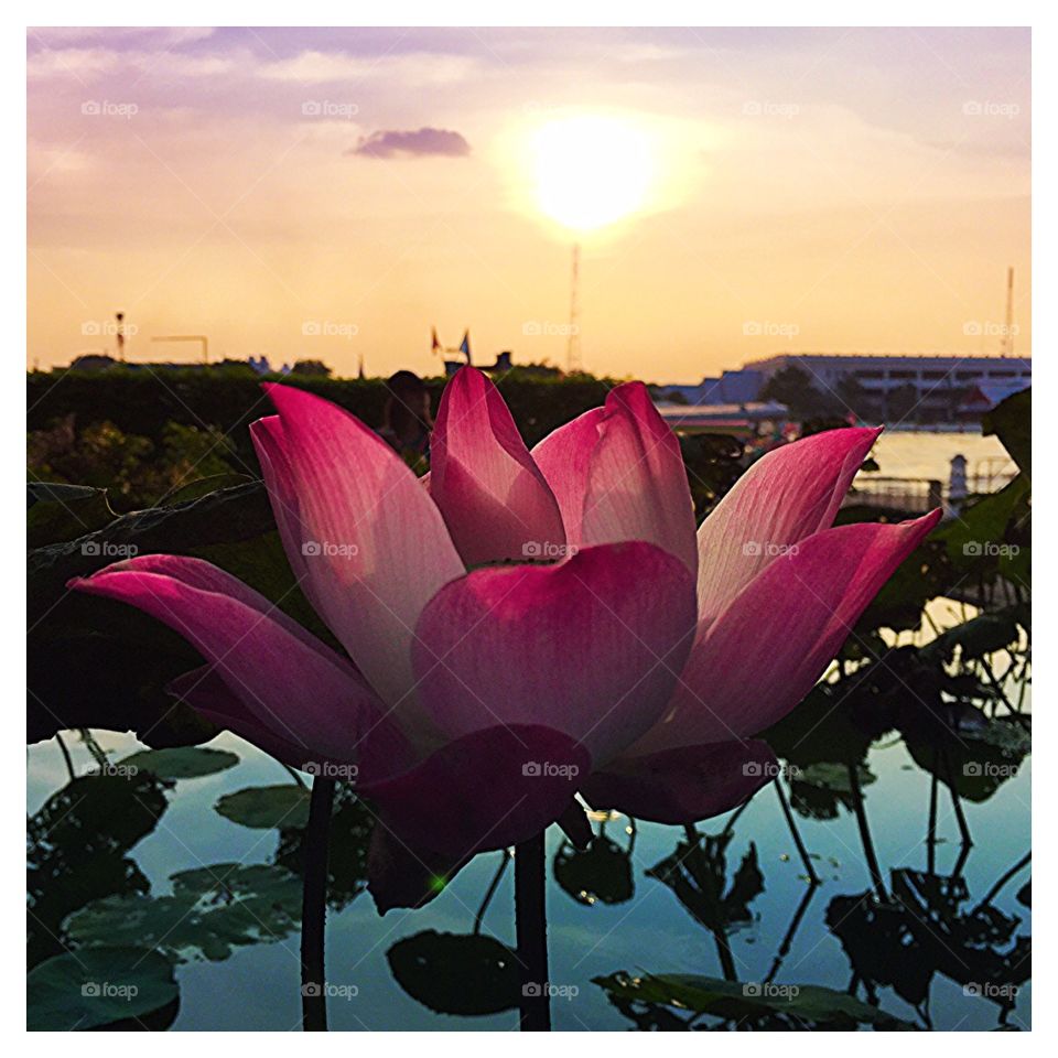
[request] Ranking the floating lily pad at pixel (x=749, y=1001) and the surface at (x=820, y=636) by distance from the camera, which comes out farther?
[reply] The floating lily pad at pixel (x=749, y=1001).
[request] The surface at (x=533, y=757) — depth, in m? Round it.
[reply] About 0.70 m.
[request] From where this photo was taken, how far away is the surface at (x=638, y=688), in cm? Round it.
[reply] It's roughly 70 cm from the lens.
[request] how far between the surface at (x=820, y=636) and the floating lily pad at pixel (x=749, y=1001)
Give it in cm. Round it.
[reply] Approximately 27 cm.
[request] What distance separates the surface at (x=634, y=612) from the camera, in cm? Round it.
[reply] The depth is 69 cm.
